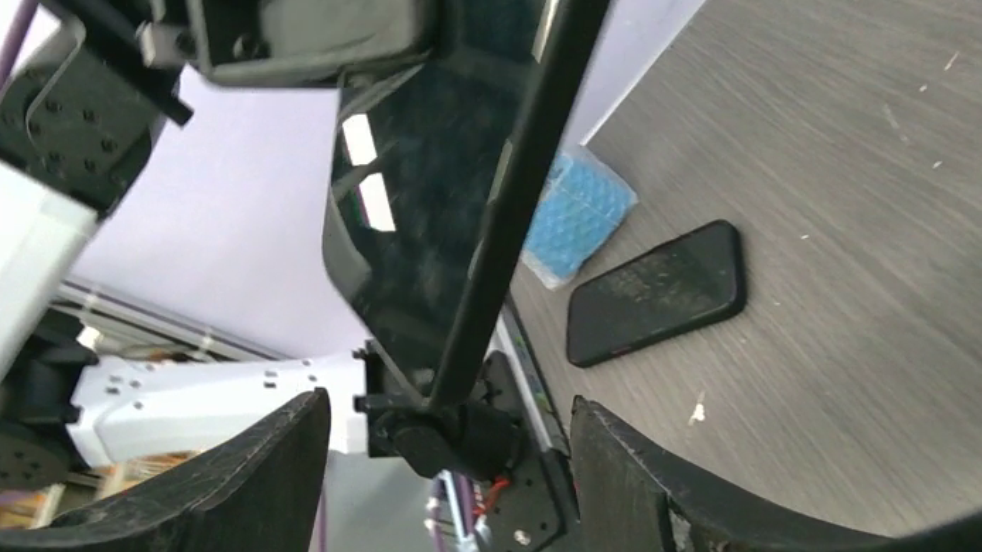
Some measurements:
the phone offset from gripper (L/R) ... 0.155 m right.
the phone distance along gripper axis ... 0.221 m.
